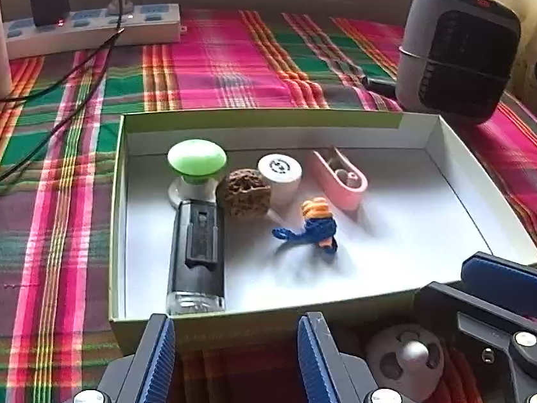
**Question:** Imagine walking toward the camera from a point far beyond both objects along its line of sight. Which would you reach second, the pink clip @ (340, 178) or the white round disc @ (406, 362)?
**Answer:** the white round disc

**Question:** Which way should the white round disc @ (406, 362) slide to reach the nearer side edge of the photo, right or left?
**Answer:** right

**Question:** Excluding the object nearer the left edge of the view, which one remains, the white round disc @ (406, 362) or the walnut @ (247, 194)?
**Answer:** the white round disc

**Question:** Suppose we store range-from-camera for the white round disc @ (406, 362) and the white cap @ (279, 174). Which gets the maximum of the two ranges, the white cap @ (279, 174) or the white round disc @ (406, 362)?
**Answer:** the white cap

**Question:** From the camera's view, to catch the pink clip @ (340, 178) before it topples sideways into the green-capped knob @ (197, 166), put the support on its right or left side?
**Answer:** left

